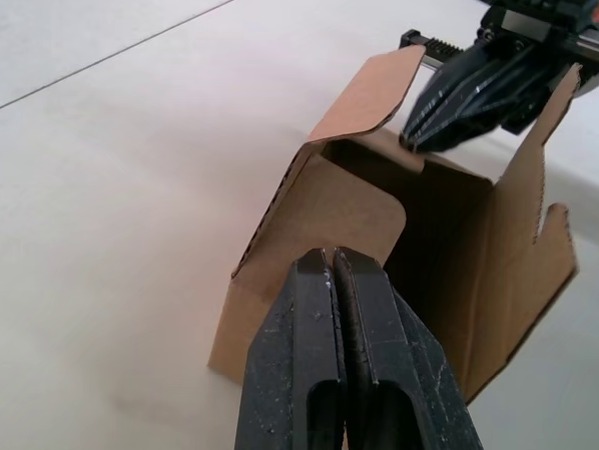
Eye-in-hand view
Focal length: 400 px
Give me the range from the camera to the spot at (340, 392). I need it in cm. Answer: Maybe 5.8 centimeters.
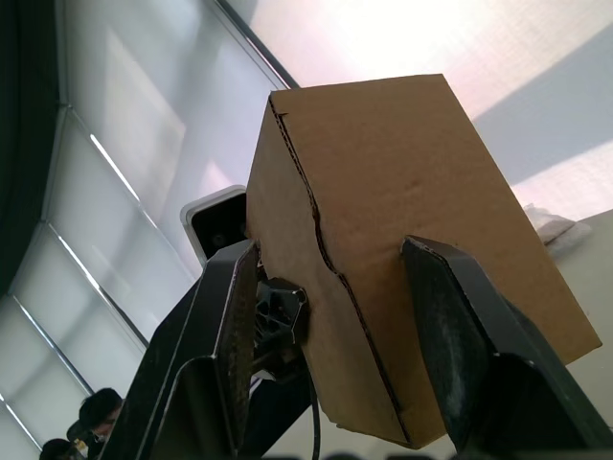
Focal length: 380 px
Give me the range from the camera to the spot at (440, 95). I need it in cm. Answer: Maybe 12.5 centimeters.
